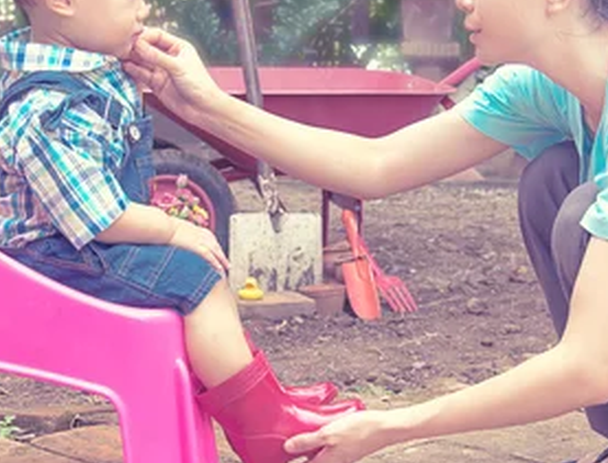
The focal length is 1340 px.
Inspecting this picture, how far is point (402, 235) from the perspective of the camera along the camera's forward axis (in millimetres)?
5919

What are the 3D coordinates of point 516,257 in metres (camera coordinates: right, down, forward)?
(0.86, 0.11, 5.35)

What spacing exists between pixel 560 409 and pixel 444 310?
2.50 m

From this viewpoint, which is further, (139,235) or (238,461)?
(238,461)

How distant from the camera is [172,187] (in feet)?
15.9

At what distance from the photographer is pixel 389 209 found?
6930mm

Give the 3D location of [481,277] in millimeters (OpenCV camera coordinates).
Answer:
(652, 169, 4886)

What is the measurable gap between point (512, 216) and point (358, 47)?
15.6 feet

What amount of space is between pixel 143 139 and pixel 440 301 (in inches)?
98.5

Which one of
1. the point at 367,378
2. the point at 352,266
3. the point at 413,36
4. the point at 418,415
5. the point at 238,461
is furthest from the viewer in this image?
the point at 413,36

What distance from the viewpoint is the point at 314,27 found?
10089mm

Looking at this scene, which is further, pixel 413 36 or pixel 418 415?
pixel 413 36

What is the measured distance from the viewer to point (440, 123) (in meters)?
2.39

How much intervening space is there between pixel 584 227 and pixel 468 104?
1.94 feet

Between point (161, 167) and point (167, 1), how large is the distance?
5.76 metres

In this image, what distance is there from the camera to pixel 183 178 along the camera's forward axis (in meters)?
4.82

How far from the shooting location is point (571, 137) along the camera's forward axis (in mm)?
2287

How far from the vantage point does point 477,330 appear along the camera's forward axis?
3997mm

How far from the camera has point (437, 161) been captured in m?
2.42

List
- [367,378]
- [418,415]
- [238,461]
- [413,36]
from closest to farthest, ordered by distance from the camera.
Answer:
1. [418,415]
2. [238,461]
3. [367,378]
4. [413,36]

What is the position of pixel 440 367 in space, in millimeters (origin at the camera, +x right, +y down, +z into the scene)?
(358, 358, 3514)

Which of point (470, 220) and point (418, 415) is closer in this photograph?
point (418, 415)

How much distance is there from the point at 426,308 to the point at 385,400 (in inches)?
52.5
